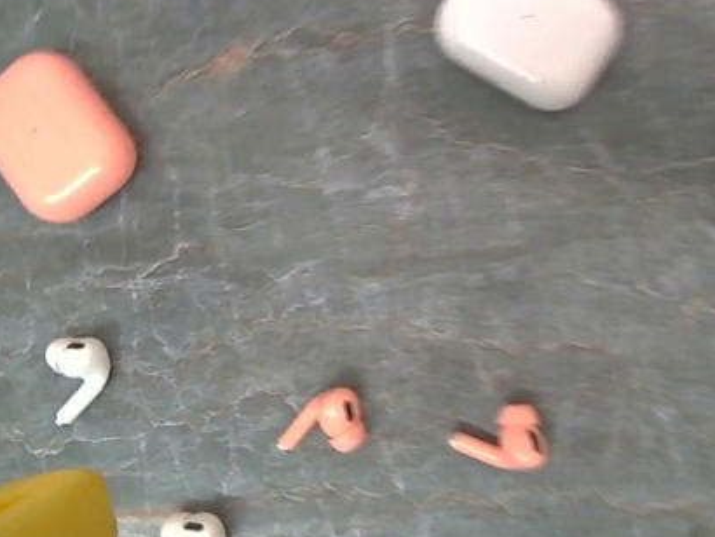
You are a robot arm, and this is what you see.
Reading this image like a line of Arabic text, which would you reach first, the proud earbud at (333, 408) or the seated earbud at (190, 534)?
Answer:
the proud earbud
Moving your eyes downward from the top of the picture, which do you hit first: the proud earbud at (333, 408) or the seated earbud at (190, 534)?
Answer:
the proud earbud
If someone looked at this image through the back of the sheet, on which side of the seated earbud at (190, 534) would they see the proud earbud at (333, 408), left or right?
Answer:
left
